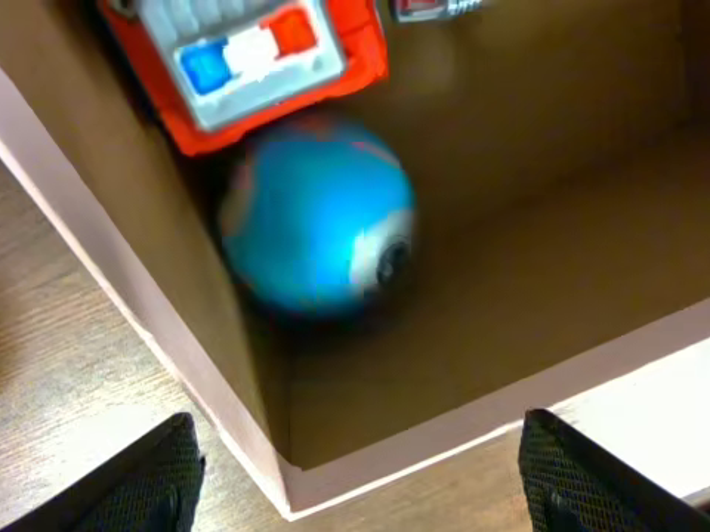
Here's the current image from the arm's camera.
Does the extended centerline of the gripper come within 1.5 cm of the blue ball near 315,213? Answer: no
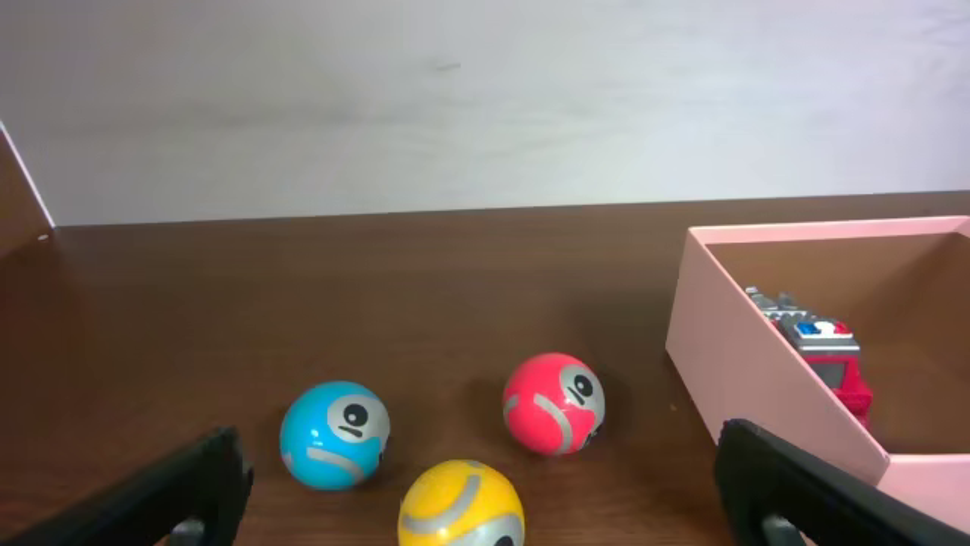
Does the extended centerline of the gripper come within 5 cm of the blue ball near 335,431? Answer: no
